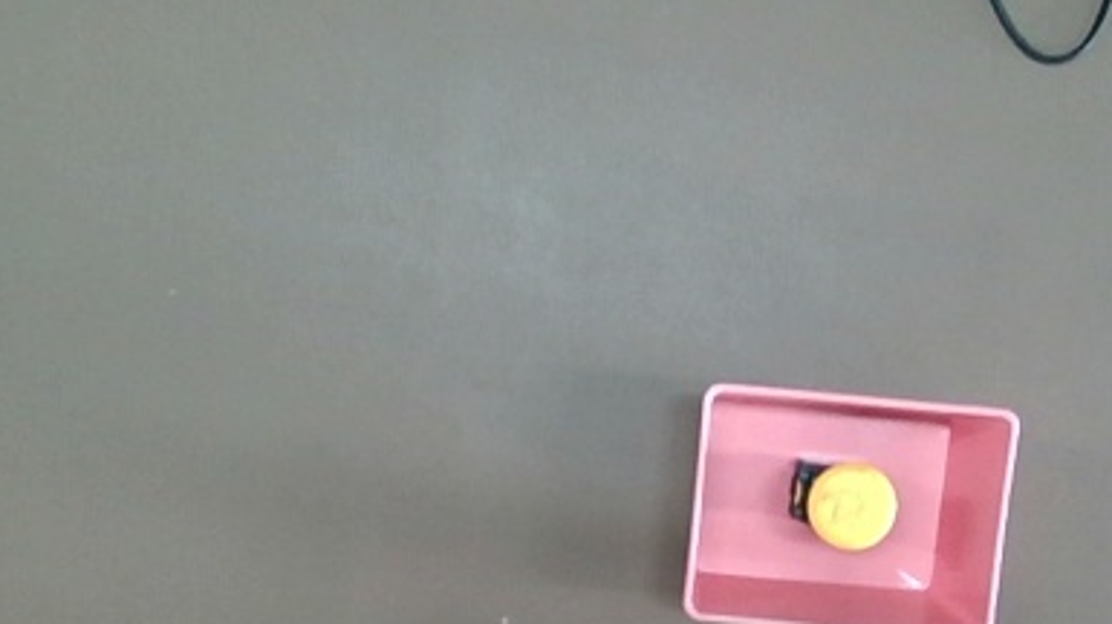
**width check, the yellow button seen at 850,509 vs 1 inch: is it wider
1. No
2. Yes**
2.

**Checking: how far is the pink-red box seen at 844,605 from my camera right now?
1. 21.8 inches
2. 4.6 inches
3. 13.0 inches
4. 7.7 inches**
1.

